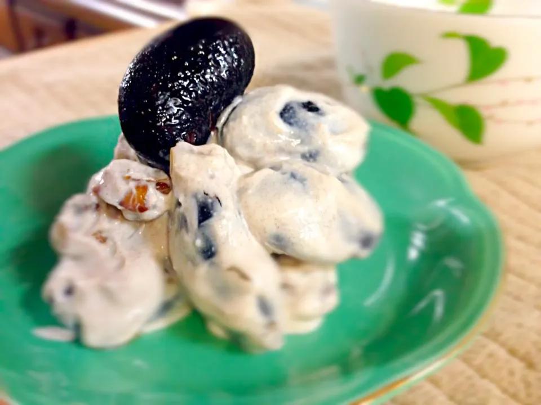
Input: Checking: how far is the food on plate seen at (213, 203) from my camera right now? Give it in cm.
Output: 15.9
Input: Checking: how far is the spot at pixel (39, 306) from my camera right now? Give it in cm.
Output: 17.8
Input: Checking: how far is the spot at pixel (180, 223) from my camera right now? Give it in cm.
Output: 16.1
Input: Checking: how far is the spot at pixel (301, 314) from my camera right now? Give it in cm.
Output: 17.4
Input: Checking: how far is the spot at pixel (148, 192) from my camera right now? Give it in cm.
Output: 16.4
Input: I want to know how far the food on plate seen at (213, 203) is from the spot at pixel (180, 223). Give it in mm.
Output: 8
